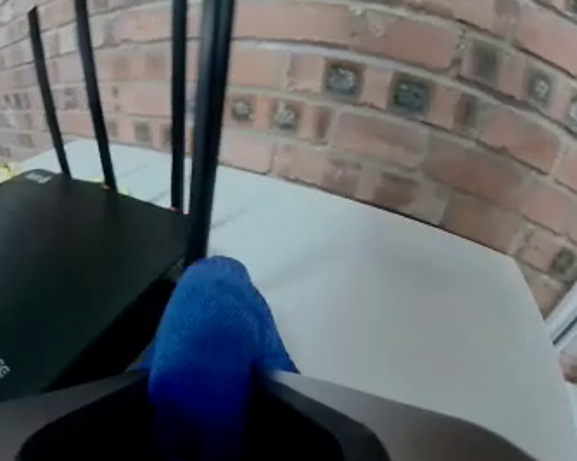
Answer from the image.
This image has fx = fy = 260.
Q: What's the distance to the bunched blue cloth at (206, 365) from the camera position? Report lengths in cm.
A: That's 7.5 cm.
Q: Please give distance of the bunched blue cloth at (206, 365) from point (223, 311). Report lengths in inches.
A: I'd say 0.8 in.
